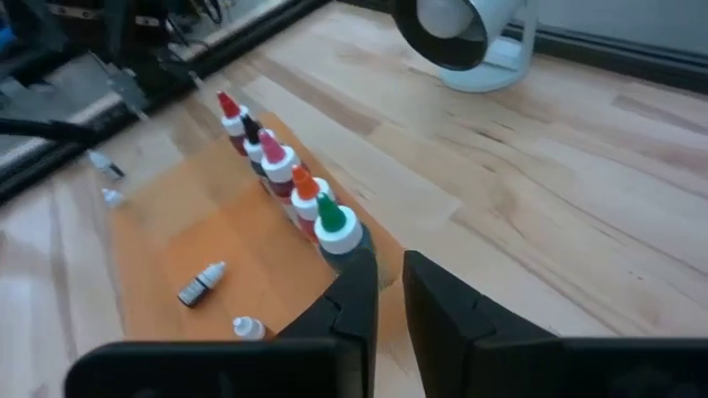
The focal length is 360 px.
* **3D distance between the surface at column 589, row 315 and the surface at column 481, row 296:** 218 mm
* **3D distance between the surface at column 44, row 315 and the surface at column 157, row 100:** 367 mm
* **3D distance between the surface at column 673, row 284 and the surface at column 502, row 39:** 322 mm
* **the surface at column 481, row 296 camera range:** 74 mm
